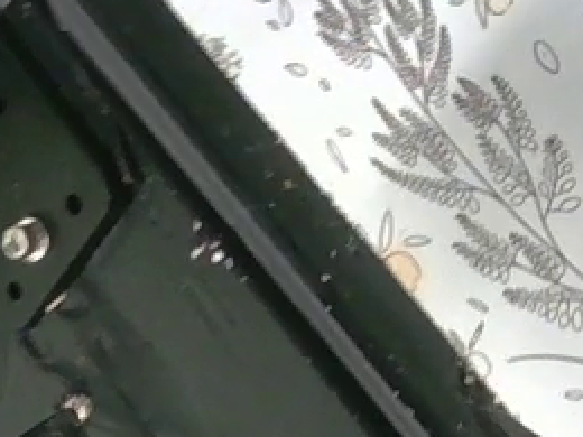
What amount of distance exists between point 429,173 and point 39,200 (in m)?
0.123

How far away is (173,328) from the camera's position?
0.278 metres

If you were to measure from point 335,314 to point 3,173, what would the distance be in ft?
0.376

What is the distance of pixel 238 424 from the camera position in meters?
0.270

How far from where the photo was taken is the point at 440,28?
22.6cm

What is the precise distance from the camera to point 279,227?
0.260 meters

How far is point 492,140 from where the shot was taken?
0.223 metres

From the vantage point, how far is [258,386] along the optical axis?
10.42 inches

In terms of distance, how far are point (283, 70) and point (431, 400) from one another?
0.091m

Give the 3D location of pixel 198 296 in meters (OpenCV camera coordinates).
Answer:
(-0.026, 0.022, 0.273)

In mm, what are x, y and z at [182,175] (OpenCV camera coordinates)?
(-31, -11, 275)

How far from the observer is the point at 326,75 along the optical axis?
0.244 metres

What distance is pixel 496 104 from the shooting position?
0.727 ft

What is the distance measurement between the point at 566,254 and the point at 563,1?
0.054 m

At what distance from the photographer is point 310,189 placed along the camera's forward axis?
0.829 ft

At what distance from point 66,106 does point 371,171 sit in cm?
9.8

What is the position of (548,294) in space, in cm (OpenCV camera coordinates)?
(5.8, 1.8, 22.1)
